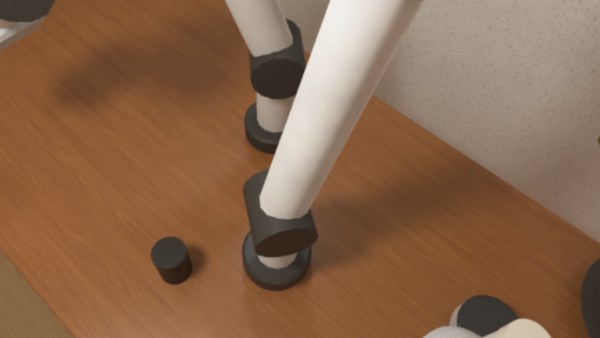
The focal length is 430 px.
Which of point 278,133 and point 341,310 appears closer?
point 341,310

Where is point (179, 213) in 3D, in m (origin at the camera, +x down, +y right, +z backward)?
(0.063, -0.173, -0.625)

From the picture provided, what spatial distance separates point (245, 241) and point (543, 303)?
0.415 m

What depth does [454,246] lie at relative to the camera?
24.58 inches

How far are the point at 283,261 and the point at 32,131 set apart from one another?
1.499ft

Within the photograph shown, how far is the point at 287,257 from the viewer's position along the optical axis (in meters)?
0.529

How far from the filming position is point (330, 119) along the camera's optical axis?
32.1 centimetres

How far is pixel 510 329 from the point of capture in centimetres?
26.5

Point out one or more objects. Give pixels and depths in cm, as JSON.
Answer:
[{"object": "cylinder", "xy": [171, 260], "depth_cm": 52.5}]

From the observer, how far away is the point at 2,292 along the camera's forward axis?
1417 millimetres

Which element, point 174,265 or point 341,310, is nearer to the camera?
point 174,265

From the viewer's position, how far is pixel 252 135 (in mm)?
670

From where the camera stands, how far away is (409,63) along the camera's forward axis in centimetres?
110.3

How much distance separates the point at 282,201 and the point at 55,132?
46.2cm

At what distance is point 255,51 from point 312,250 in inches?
10.98

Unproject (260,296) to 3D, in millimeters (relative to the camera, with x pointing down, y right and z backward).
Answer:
(165, -51, -568)

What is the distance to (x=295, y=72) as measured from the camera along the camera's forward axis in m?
0.553
